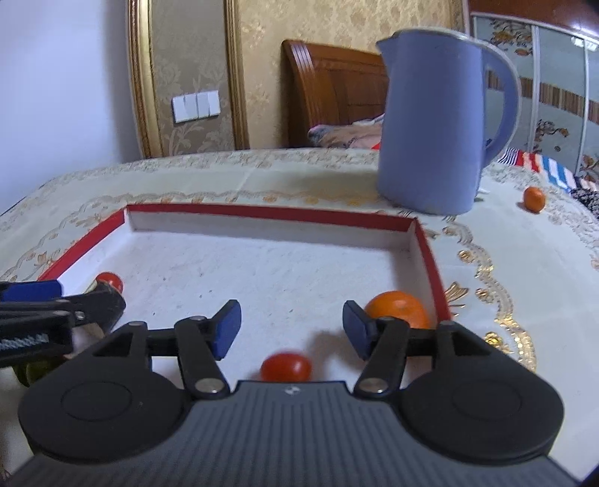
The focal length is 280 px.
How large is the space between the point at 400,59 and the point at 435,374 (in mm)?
347

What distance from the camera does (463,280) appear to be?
211 millimetres

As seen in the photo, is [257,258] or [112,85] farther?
[112,85]

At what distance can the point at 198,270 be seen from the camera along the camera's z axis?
0.24 meters

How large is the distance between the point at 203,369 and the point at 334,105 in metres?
1.29

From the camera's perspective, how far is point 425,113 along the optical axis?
0.915ft

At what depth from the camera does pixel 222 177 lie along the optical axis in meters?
0.45

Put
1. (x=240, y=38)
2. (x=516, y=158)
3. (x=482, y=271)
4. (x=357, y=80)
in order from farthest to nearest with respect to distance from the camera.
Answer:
(x=516, y=158) → (x=357, y=80) → (x=240, y=38) → (x=482, y=271)

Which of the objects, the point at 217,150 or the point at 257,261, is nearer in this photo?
the point at 257,261

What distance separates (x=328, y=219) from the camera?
0.25m

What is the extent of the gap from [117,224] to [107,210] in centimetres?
13.3

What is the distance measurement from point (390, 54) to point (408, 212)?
206mm

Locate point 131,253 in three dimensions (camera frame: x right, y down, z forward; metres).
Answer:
(-0.170, 0.017, 0.264)

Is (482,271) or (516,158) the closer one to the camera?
(482,271)

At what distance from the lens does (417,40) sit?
24.1 cm

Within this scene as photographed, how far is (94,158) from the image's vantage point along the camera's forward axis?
78.5 centimetres

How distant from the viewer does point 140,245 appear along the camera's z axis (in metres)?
0.28

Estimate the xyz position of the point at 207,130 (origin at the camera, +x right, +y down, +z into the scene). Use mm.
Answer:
(-308, -393, 945)

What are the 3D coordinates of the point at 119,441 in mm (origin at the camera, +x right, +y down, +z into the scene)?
(-32, 38, 34)

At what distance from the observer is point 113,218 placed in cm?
27.2

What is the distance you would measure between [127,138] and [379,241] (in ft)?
3.18

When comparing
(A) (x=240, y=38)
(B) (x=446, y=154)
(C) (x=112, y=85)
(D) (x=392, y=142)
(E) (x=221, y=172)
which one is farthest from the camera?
(A) (x=240, y=38)

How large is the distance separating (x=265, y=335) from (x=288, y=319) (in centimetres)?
2.0
